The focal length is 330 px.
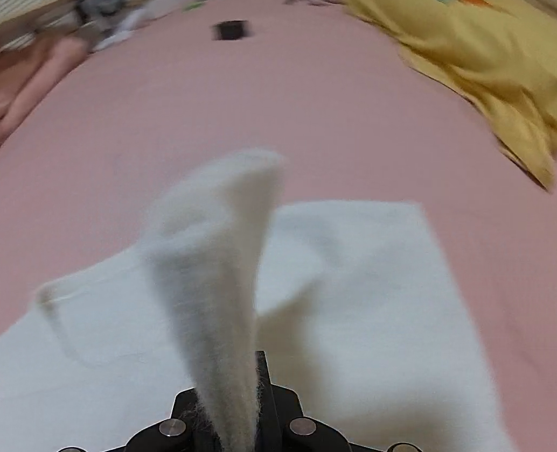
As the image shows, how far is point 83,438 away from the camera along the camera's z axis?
6.21 inches

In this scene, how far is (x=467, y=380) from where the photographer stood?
0.146 metres

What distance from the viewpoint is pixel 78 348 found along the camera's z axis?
0.206 metres

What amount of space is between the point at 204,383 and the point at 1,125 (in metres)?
0.913

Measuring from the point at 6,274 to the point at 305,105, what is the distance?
1.339 ft

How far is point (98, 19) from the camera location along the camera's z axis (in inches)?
36.16

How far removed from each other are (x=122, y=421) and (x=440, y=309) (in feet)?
0.683

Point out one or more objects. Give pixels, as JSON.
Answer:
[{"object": "raised sleeve", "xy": [216, 256]}, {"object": "yellow pillow", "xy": [497, 47]}]

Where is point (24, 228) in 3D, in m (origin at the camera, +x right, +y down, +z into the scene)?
(-0.325, -0.010, 0.338)

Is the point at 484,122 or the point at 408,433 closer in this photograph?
the point at 408,433

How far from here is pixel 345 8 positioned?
65.0 centimetres

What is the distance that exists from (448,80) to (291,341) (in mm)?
399

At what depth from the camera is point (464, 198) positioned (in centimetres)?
25.4

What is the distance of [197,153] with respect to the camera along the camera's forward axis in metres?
0.347

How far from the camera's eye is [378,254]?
202 millimetres

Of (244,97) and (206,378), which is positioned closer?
(206,378)

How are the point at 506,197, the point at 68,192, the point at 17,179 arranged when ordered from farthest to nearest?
the point at 17,179
the point at 68,192
the point at 506,197

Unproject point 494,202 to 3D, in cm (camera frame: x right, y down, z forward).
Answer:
(19.0, -2.8, 24.6)
